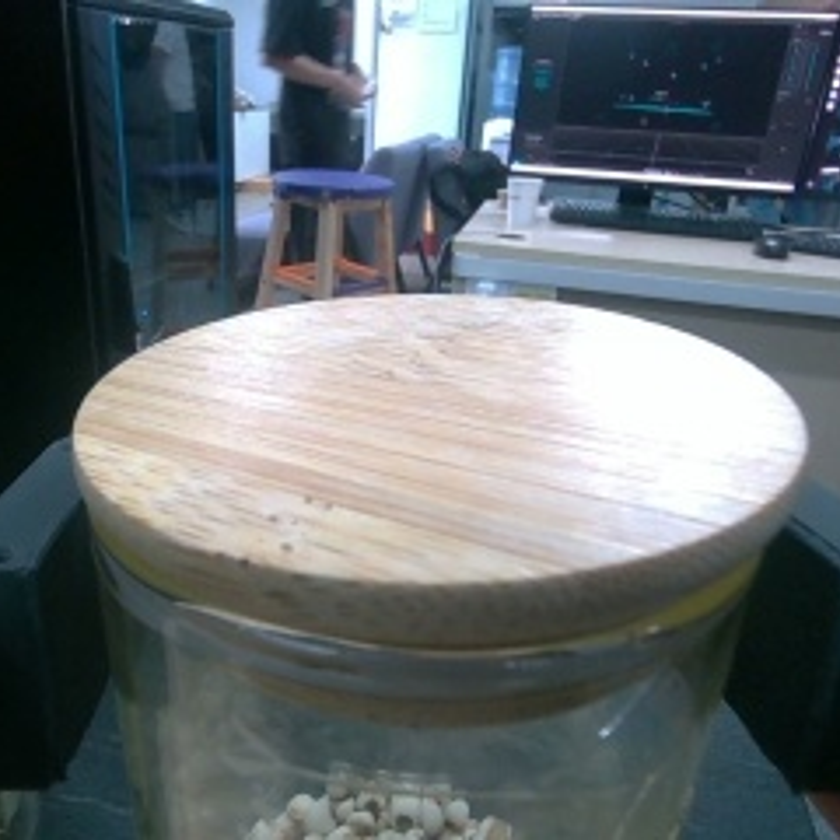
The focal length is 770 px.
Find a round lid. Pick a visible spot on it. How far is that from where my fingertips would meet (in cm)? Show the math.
Where the fingertips would meet: pixel (393, 466), depth ≈ 11.2 cm
Round lid: pixel (432, 470), depth ≈ 6.5 cm
Forward = object depth − fingertip depth = 6.5 − 11.2 = -4.7 cm
Right of the fingertips ≈ 0.0 cm
Down from the fingertips ≈ -0.2 cm
Straight-line distance = √(forward² + right² + down²) = √((-4.7)² + 0.0² + (-0.2)²) = 4.7 cm
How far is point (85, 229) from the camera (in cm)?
127.4
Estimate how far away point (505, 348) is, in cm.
8.9
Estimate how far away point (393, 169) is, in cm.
316.3
